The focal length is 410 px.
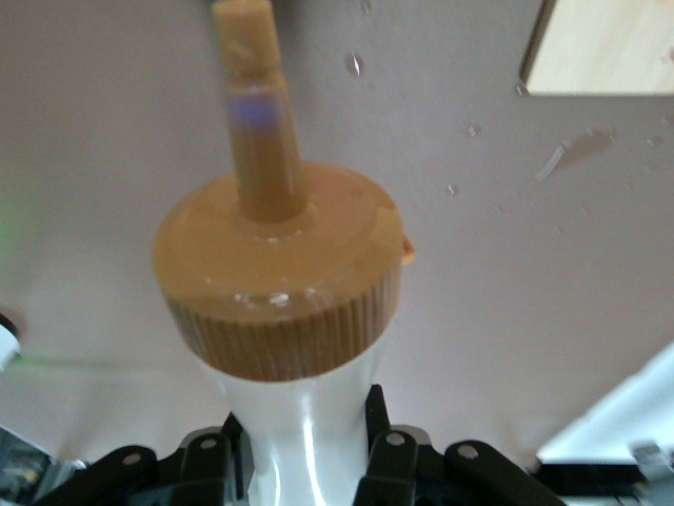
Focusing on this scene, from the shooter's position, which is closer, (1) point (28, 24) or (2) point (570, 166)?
(1) point (28, 24)

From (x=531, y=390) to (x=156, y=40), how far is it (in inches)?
28.87

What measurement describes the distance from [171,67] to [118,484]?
0.926 ft

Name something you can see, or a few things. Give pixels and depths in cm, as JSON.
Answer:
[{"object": "white bottle", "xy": [310, 421], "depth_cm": 9.2}]

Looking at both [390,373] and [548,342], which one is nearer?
[548,342]

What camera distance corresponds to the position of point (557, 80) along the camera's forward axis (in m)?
0.285

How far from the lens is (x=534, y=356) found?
24.15 inches

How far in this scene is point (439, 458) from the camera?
113 mm

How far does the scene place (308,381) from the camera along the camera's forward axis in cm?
7.8

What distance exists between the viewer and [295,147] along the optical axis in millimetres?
328

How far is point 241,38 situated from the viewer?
10.27 inches

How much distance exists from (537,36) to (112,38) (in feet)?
0.952

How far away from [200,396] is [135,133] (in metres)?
0.529

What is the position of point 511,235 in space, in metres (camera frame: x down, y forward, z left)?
(-0.020, 0.423, -0.179)

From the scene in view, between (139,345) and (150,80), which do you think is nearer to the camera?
(150,80)

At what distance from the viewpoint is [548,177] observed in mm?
367

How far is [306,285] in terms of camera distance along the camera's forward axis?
0.237ft

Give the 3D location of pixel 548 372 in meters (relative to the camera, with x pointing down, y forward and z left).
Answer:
(0.191, 0.655, -0.338)
